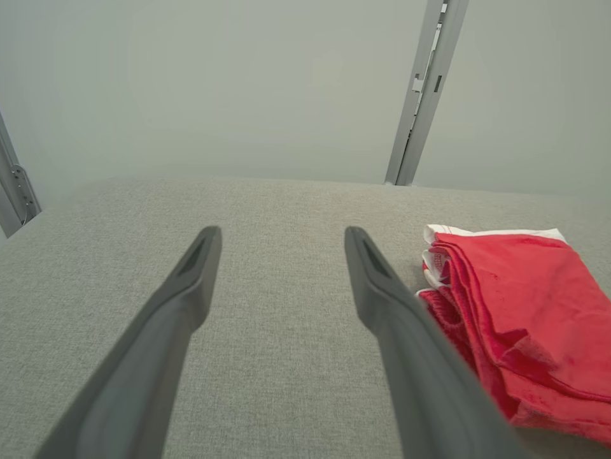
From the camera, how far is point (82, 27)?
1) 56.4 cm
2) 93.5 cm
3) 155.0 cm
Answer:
1
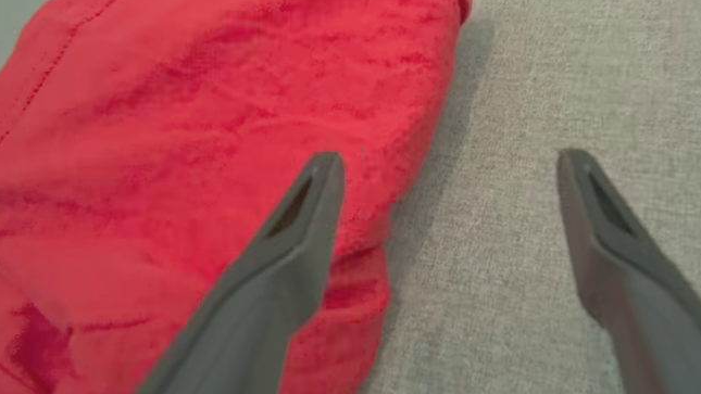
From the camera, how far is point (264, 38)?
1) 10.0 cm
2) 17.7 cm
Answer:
2
